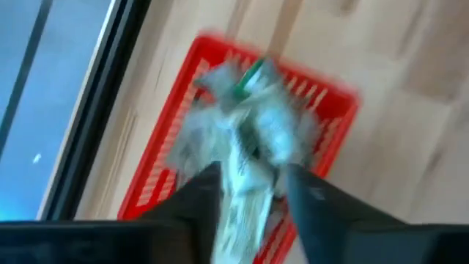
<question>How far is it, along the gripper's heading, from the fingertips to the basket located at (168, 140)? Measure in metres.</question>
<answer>Roughly 0.067 m ahead of the tips.</answer>
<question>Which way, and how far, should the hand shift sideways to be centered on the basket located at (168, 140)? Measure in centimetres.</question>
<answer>Approximately 6.0 cm to the left.</answer>
